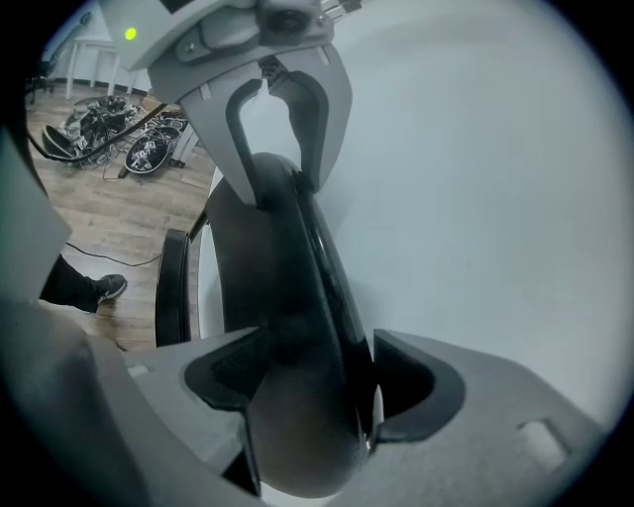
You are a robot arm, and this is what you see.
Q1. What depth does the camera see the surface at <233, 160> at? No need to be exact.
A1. 3 inches

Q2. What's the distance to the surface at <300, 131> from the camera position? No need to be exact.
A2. 4 inches

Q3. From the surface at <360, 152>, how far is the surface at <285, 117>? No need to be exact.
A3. 13 inches

